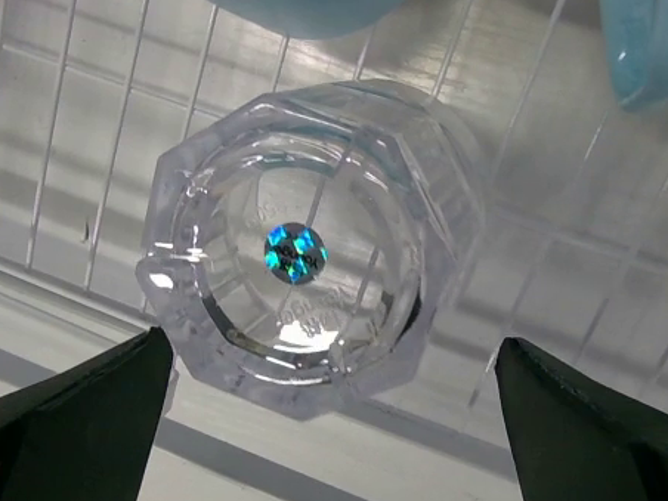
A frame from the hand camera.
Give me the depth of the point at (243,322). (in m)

It's about 0.124 m away.

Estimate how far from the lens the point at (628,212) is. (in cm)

Estimated at 22.1 cm.

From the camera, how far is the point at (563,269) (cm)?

23.2 cm or so.

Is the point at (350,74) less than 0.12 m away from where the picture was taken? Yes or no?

no

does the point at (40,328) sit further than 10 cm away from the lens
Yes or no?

yes

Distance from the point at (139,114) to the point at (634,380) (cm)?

Around 24.2 cm.

